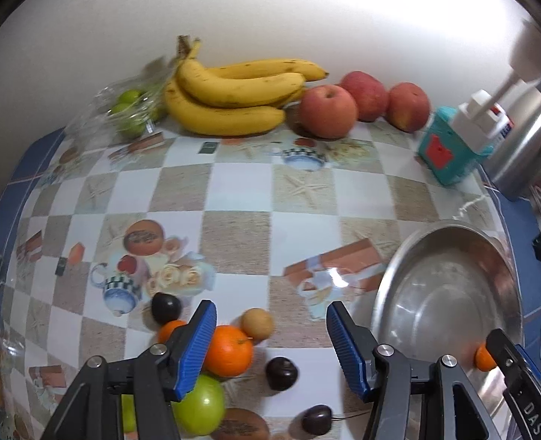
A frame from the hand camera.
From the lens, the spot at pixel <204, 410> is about 113 mm away.
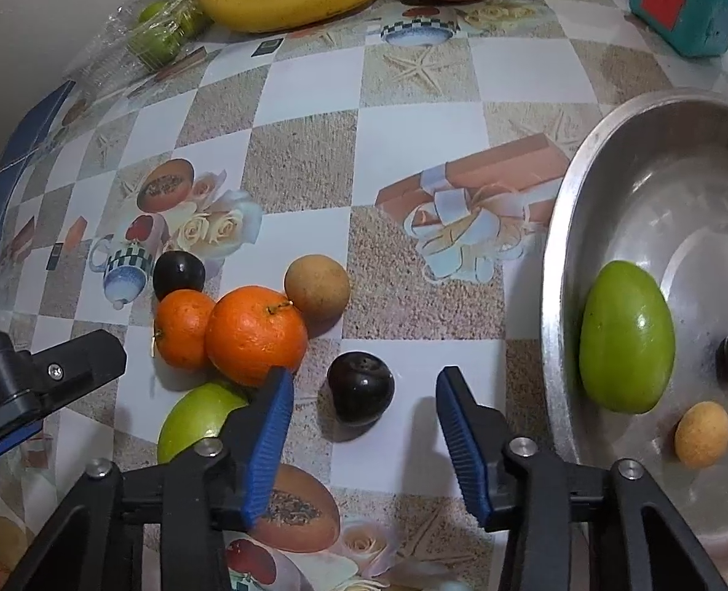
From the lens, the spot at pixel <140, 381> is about 176 mm away.
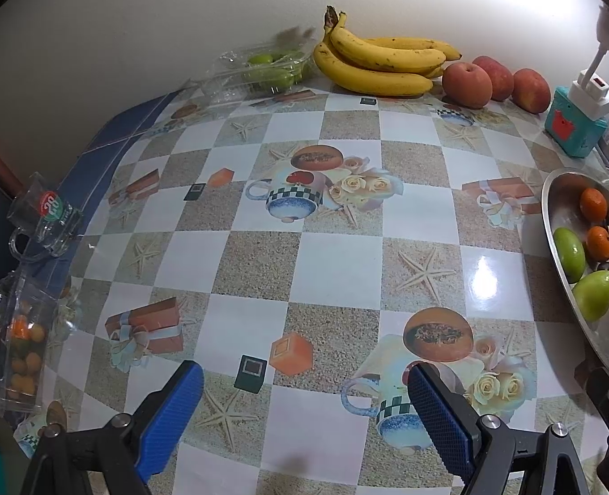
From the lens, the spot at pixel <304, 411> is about 155 mm away.
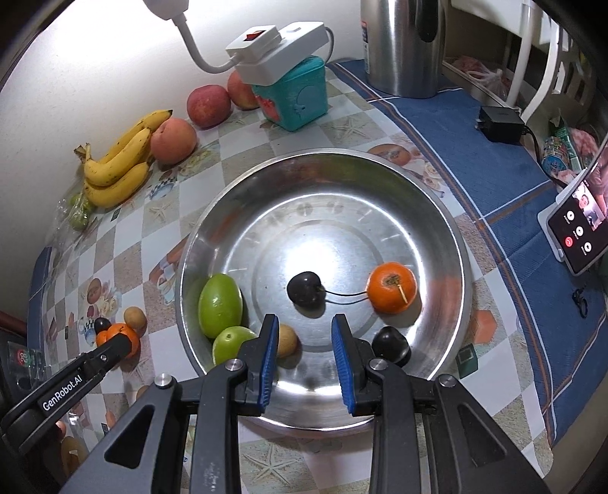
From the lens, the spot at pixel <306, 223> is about 212 mm away.
